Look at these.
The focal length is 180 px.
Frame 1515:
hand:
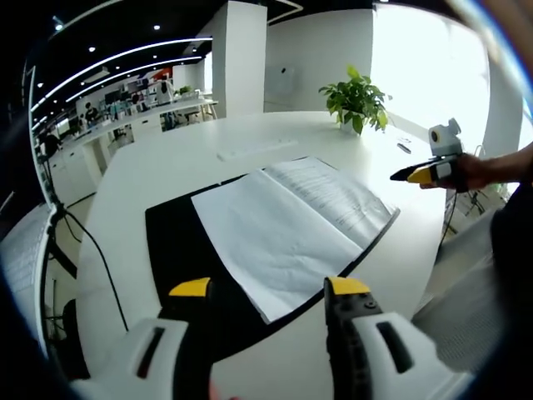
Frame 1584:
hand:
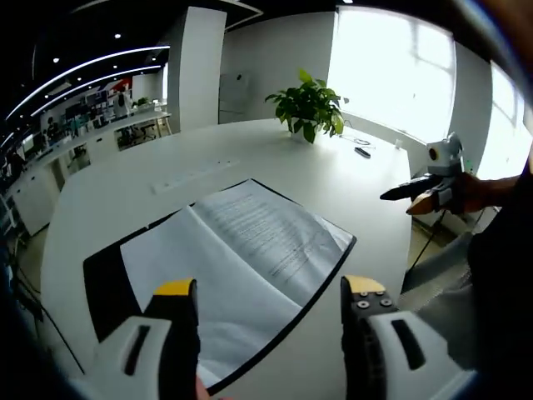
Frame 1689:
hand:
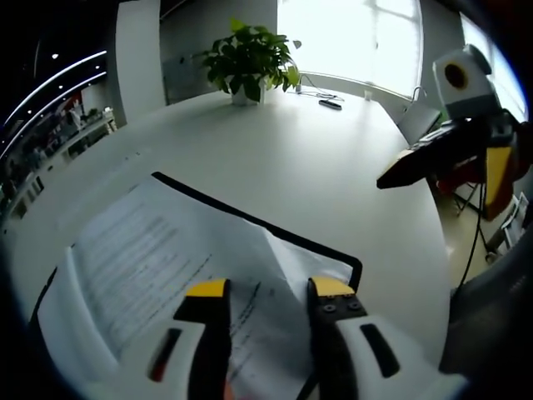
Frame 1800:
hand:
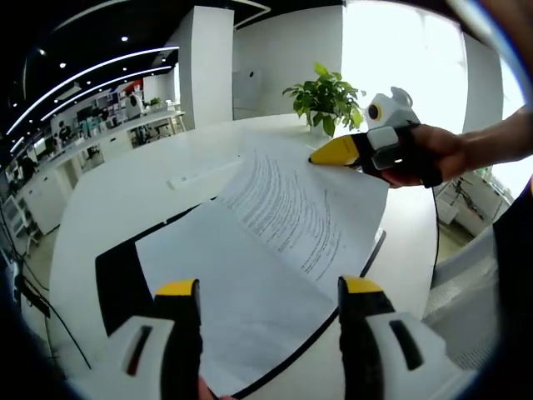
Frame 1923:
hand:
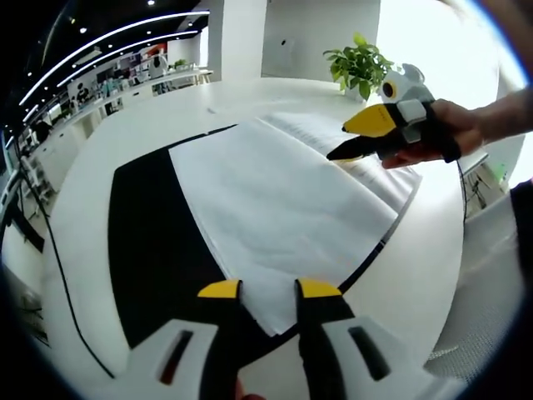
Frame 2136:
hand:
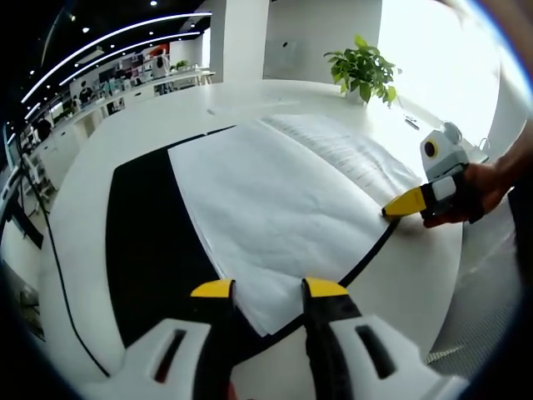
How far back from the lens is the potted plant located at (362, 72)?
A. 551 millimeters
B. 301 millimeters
A. 551 millimeters
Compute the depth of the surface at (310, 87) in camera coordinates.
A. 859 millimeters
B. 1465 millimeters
A. 859 millimeters
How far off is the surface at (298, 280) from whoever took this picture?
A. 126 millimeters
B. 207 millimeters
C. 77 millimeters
A. 126 millimeters
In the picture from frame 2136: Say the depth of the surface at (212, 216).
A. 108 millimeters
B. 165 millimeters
B. 165 millimeters
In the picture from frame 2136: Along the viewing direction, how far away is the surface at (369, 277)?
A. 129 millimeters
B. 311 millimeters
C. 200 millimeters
A. 129 millimeters
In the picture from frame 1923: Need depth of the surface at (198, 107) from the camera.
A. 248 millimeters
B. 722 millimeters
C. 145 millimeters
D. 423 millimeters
D. 423 millimeters
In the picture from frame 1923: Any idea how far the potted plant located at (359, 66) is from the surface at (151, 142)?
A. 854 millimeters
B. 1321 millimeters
A. 854 millimeters
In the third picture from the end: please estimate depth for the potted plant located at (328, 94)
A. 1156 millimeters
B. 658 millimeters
B. 658 millimeters
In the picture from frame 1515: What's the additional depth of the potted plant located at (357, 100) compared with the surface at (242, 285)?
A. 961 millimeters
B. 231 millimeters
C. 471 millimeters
C. 471 millimeters
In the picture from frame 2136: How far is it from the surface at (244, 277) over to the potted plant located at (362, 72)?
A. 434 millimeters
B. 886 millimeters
B. 886 millimeters
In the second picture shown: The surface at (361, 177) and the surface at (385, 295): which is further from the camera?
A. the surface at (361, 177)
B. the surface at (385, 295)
A. the surface at (361, 177)
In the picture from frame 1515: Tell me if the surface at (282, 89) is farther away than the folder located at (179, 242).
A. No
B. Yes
B. Yes
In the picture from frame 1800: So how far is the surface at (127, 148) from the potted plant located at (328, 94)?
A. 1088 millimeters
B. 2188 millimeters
B. 2188 millimeters
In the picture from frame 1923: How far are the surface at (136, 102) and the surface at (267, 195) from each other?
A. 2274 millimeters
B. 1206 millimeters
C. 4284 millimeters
A. 2274 millimeters
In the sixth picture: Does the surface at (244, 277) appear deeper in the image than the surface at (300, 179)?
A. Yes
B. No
B. No
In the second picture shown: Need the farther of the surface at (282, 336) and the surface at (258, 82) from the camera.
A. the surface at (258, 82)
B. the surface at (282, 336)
A. the surface at (258, 82)
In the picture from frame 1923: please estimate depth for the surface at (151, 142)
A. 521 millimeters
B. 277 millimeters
B. 277 millimeters
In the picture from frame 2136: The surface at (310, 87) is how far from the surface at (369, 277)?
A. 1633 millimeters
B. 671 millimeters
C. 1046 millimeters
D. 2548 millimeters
C. 1046 millimeters
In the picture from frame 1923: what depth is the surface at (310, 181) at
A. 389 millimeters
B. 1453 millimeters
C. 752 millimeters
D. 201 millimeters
D. 201 millimeters
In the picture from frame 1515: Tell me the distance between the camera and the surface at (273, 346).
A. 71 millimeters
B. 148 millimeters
B. 148 millimeters
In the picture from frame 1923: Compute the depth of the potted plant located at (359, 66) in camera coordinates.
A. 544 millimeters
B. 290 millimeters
A. 544 millimeters
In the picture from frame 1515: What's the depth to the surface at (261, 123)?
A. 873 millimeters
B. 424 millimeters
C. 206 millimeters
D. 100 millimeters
A. 873 millimeters
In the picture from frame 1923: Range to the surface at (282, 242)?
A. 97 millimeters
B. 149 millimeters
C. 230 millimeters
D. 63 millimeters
B. 149 millimeters
